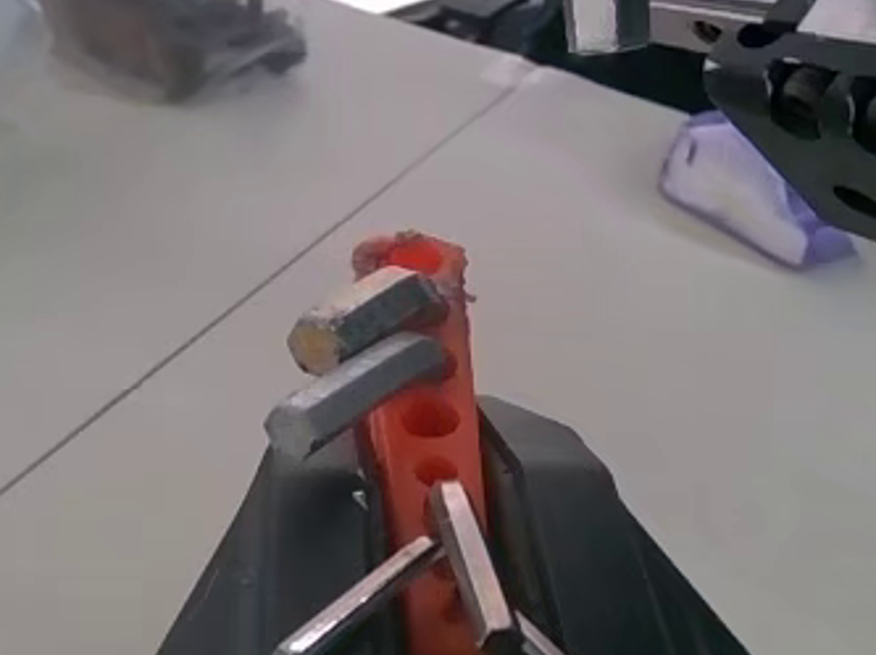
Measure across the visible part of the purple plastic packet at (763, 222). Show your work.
Real size ≈ 9.6 cm
Opposite edges: (677, 140), (810, 267)
Apparent size = √((810 − 677)² + (267 − 140)²) = 184 px
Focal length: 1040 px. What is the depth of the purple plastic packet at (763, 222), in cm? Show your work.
Depth = focal length × real size ÷ apparent size = 1040 × 9.6 ÷ 184 = 54.3 cm
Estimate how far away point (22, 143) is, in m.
0.491
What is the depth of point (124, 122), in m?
0.530
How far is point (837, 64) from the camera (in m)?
0.098
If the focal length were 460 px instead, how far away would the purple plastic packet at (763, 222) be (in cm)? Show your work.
Depth = focal length × real size ÷ apparent size = 460 × 9.6 ÷ 184 = 24.0 cm
